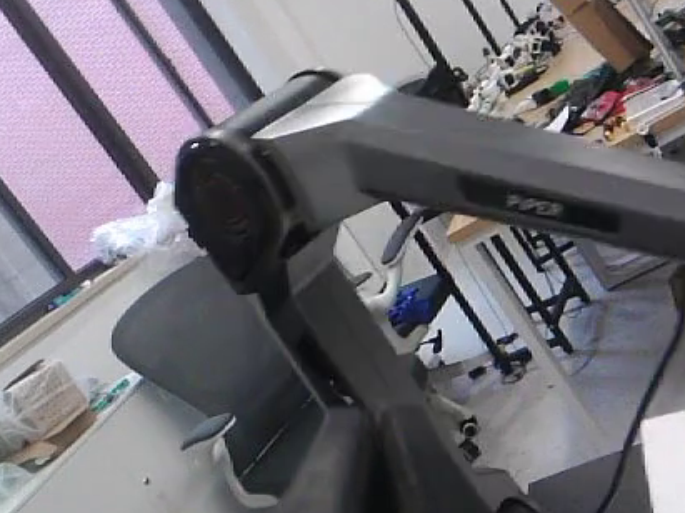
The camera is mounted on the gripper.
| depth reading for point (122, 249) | 3.12 m |
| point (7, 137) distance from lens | 3.37 m |
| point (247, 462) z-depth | 2.37 m |
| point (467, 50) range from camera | 4.85 m |
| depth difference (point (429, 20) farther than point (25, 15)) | 1.22 m |
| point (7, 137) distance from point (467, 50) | 2.67 m |
